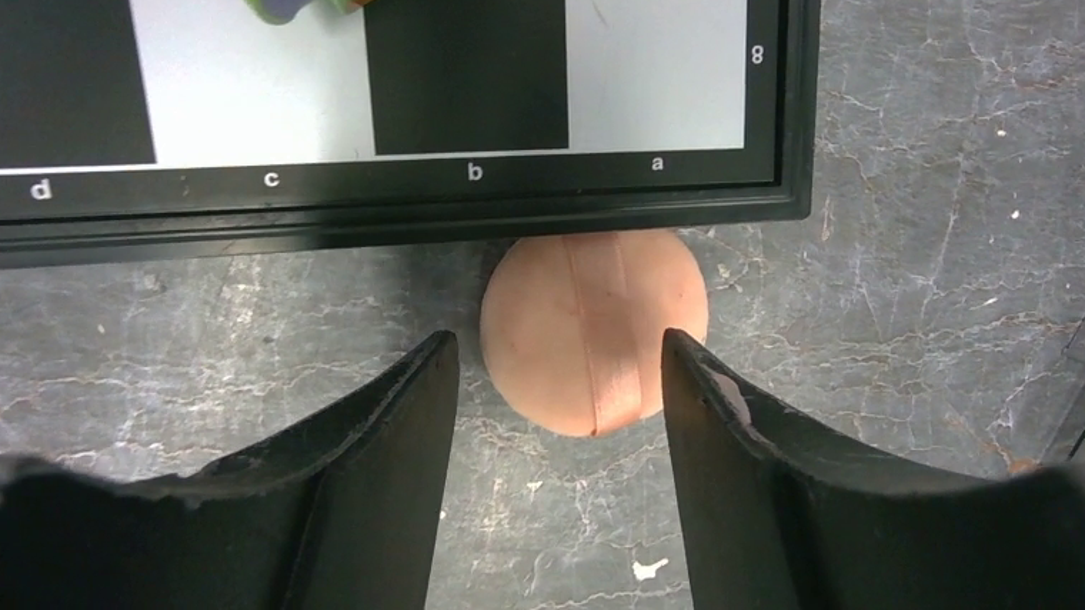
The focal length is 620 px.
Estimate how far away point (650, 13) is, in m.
0.11
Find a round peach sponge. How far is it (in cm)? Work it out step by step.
Pixel: (591, 292)
Opposite edges: (481, 340), (708, 328)
Size in the image = sqrt((708 - 481)^2 + (340 - 328)^2) = 227 px
Actual size ≈ 5.5 cm
Depth = focal length * actual size / size in the image = 620 * 5.5 / 227 = 15.0 cm
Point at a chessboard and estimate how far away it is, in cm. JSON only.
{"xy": [566, 63], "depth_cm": 11.3}
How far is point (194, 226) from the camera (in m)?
0.11
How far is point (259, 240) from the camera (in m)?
0.11
